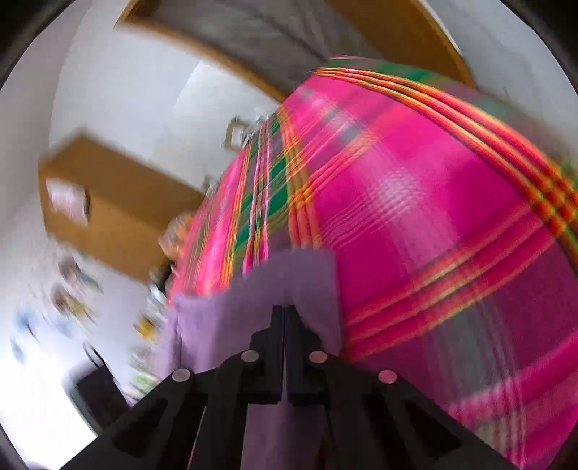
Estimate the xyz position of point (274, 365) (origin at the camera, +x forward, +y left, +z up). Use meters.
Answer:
(0.077, 0.005, -0.042)

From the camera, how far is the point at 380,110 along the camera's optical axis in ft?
0.515

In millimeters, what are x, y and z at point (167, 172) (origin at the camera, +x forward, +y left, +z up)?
(1544, 978, 666)

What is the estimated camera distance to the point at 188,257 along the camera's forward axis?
62.9 cm

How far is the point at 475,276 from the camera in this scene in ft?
0.214

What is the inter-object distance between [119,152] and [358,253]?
198.6cm

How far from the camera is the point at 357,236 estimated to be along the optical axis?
0.130 meters

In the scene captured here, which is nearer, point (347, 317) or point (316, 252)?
point (347, 317)

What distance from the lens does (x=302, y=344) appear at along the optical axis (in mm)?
86

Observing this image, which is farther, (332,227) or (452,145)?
(332,227)

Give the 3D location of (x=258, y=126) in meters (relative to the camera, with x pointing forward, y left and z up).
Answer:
(1.153, 0.167, 0.752)

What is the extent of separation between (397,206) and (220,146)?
1615 mm

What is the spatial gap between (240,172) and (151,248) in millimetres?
1227

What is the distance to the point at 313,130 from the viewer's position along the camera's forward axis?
25.8 centimetres

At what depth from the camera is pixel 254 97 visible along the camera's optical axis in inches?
45.64

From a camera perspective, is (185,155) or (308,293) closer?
(308,293)

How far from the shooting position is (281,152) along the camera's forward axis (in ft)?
1.038

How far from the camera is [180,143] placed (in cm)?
136.8

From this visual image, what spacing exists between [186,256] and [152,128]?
1.277 meters

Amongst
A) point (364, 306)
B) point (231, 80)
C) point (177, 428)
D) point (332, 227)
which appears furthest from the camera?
point (231, 80)

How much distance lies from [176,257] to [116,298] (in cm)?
101.9

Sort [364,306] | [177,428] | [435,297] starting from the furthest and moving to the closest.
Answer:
1. [364,306]
2. [435,297]
3. [177,428]

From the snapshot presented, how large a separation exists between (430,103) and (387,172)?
0.073 meters
